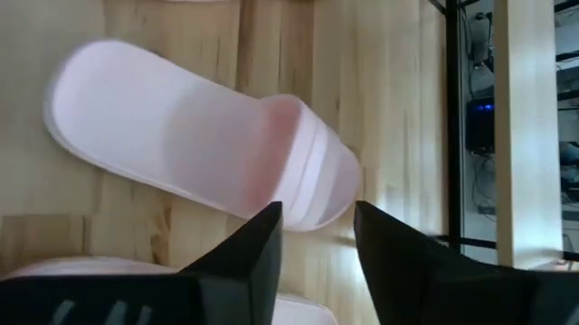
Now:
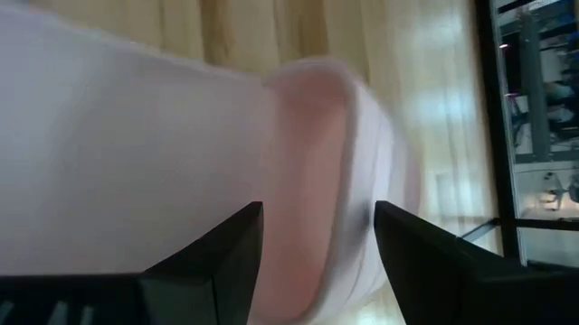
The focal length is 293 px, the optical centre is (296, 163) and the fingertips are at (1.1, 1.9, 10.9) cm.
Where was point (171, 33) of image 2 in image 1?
[220, 71]
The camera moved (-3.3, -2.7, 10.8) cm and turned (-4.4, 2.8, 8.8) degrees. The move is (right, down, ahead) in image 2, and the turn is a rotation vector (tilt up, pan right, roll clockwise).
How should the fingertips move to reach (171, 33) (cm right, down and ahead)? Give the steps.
Same point in image 1: (220, 71)
Lens distortion: small
With the camera's turn undone = (220, 71) rotated by (4.4, -2.8, -8.8) degrees = (187, 59)
Shift in y = 59 − 33 = 26 px
Pixels from centre = 59 − 163 = -104 px
Depth = (focal length × move down − pixels from centre × move ahead) / shift = (293 × (-2.7) − (-104) × 10.8) / 26 = (-791.1 − (-1123.2)) / 26 = 332.1 / 26 = 12.8 cm
Right of the camera = (x − centre x) × depth / focal length = (171 − 296) × 12.8 / 293 = -5.5 cm
Down from the camera = (y − centre y) × depth / focal length = (33 − 163) × 12.8 / 293 = -5.7 cm
Offset = (right, down, depth) − fingertips = (-5.5, -5.7, 12.8) − (1.1, 1.9, 10.9) = (-6.6, -7.6, 1.9) cm
Between the fingers? no
